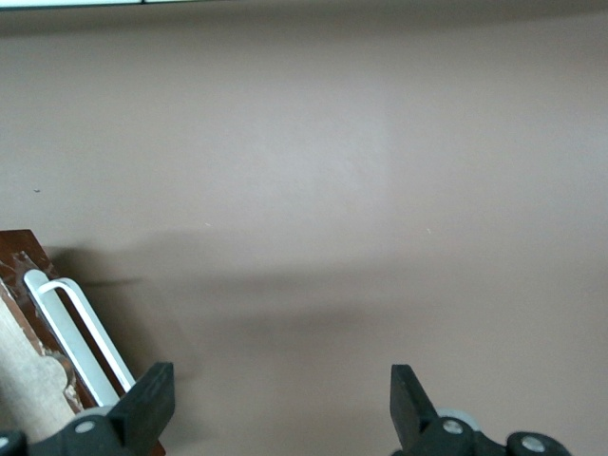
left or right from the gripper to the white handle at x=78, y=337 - Left
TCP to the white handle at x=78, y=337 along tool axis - 24.1 cm
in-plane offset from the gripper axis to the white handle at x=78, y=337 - Left by 24.7 cm, then down by 10.8 cm
